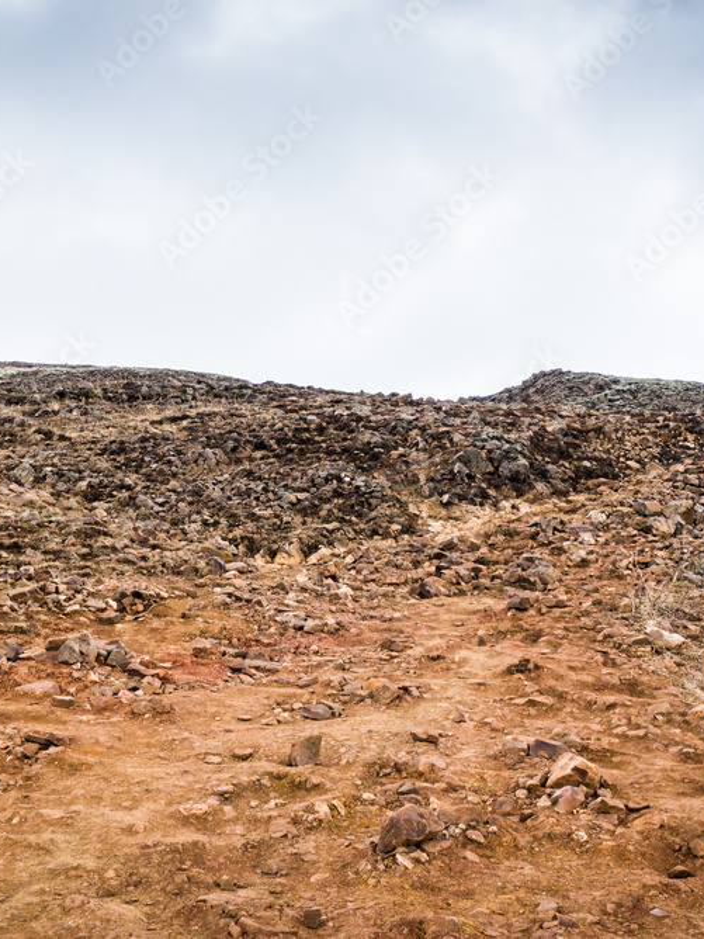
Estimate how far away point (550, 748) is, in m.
4.06
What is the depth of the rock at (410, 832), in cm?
320.7
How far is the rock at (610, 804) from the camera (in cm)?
348.4
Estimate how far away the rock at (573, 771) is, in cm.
369.1
